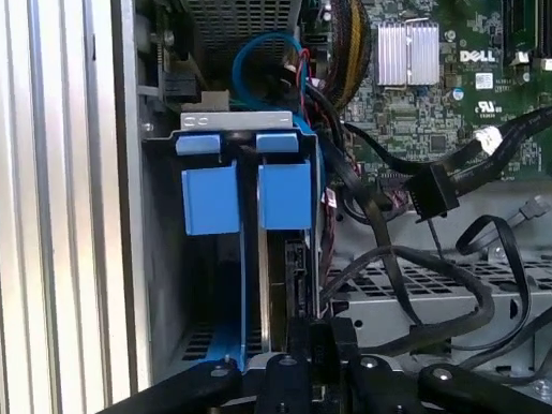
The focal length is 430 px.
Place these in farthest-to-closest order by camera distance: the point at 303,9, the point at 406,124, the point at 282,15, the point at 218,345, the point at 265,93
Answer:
the point at 406,124, the point at 303,9, the point at 265,93, the point at 218,345, the point at 282,15

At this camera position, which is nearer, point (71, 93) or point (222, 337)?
point (222, 337)

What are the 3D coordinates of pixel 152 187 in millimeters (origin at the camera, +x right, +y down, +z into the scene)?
(-50, -8, 174)

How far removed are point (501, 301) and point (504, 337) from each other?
0.069 feet

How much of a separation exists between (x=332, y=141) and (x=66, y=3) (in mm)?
234

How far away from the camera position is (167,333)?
0.21 meters

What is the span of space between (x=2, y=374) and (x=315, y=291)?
287mm

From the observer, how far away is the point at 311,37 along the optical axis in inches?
11.56

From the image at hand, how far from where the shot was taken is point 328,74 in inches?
9.44

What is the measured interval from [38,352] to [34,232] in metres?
0.09

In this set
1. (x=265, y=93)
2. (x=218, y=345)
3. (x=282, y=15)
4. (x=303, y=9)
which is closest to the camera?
(x=282, y=15)

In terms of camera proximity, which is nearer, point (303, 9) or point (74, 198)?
point (303, 9)

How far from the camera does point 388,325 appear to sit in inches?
9.19

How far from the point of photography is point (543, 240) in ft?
1.07

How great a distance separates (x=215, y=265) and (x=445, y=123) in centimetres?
20.1

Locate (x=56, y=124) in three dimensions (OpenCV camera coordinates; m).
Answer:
(-0.165, -0.061, 0.318)

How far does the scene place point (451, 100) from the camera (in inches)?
11.94

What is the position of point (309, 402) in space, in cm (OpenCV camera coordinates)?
(0.7, 4.2, 9.2)

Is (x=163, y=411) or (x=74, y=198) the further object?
(x=74, y=198)

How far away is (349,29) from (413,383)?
7.16 inches

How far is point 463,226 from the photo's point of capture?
323 mm

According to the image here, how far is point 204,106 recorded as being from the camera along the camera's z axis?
21.6cm

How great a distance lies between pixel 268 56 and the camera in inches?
9.47
